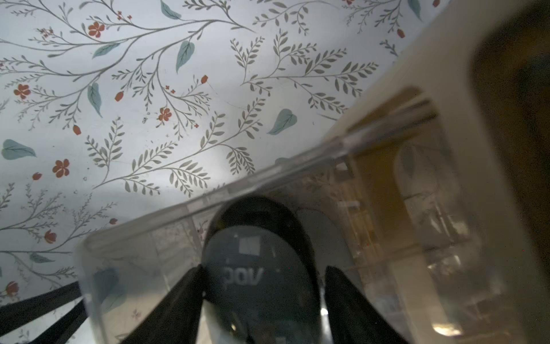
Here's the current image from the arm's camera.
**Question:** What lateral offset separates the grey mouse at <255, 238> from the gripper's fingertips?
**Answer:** The horizontal offset in the image from the tool tip to the grey mouse at <255, 238> is 0.6 centimetres left.

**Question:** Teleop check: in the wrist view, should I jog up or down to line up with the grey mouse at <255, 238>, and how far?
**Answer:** The gripper's vertical error to the grey mouse at <255, 238>, expressed in its own frame, is 2.5 centimetres up.

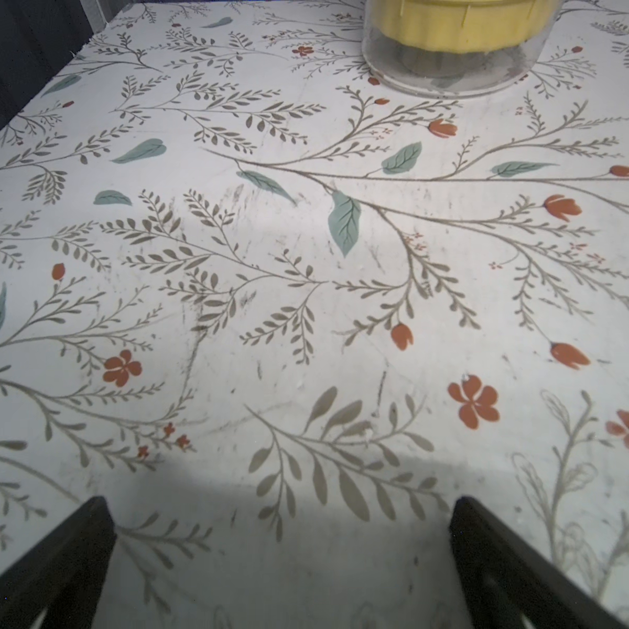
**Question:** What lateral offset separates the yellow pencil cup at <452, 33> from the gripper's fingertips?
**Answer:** The horizontal offset in the image from the tool tip to the yellow pencil cup at <452, 33> is 8.9 centimetres right.

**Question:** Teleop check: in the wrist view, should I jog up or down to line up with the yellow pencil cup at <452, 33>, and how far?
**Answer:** The gripper's vertical error to the yellow pencil cup at <452, 33>, expressed in its own frame, is 12.7 centimetres up.

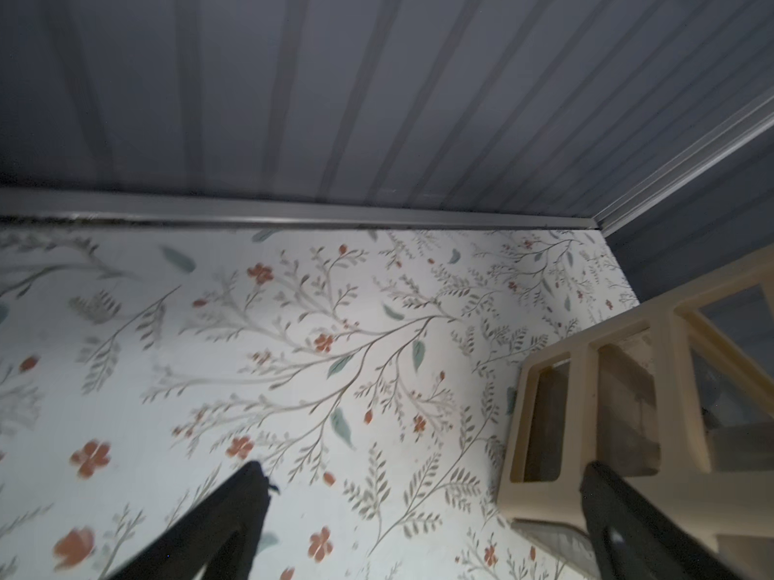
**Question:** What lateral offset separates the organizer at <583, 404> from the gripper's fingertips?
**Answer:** The horizontal offset in the image from the tool tip to the organizer at <583, 404> is 13.0 centimetres right.

